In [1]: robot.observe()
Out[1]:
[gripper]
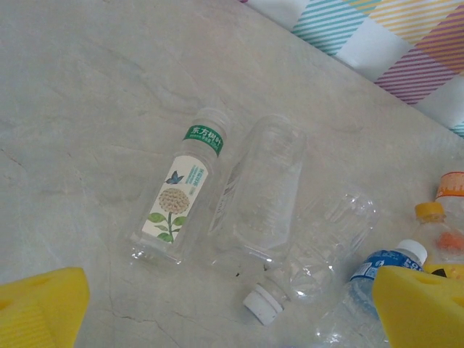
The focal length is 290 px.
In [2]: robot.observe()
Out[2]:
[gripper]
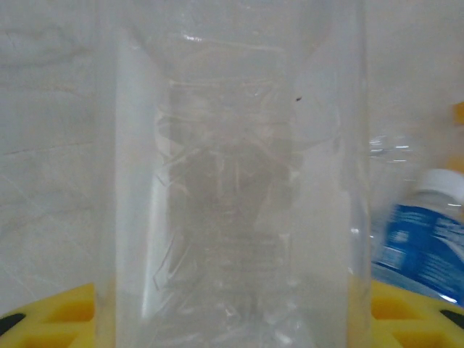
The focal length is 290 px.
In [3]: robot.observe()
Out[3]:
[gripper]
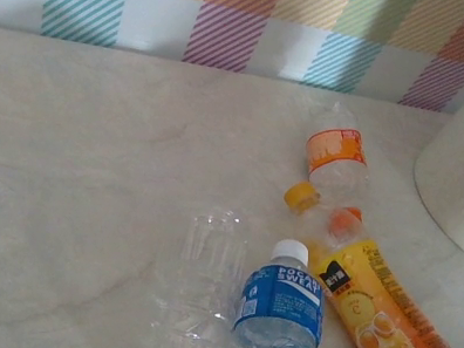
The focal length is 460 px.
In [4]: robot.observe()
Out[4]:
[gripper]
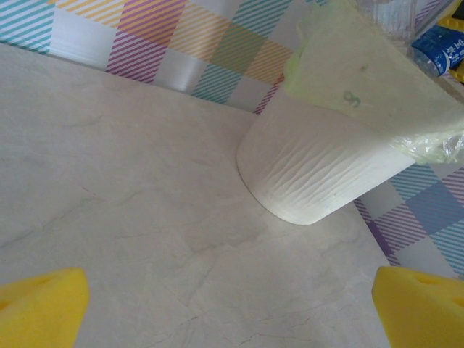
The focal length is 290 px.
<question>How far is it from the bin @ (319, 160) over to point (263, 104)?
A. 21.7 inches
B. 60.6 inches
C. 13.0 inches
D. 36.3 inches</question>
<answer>C</answer>
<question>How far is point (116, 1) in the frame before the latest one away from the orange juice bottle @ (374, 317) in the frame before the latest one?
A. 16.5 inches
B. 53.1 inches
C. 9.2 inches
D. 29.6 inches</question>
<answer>A</answer>
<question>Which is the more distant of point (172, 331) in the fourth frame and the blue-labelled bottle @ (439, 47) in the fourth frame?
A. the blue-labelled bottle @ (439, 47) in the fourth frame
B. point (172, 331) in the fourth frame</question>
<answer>A</answer>
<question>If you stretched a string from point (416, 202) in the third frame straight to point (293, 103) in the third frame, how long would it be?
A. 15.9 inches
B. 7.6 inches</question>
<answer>B</answer>
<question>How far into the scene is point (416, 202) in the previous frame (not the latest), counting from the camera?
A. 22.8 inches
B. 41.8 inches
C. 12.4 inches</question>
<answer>A</answer>
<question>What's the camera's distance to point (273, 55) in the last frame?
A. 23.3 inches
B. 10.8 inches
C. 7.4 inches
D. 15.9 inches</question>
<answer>A</answer>
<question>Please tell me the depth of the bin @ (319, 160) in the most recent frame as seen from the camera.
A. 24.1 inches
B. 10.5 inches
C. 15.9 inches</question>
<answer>C</answer>
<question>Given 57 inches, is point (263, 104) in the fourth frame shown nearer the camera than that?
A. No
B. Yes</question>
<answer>B</answer>
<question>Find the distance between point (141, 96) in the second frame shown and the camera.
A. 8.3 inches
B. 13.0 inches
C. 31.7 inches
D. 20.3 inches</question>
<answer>A</answer>
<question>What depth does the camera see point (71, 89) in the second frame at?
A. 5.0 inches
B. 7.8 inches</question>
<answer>B</answer>
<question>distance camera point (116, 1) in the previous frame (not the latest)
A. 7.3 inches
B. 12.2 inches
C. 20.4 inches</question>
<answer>C</answer>
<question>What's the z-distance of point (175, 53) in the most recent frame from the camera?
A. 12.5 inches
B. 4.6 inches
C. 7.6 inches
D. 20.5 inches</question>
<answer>D</answer>
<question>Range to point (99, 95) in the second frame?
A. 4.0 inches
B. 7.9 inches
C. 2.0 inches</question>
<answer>B</answer>
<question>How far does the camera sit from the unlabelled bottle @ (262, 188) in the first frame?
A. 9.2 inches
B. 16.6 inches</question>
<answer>A</answer>
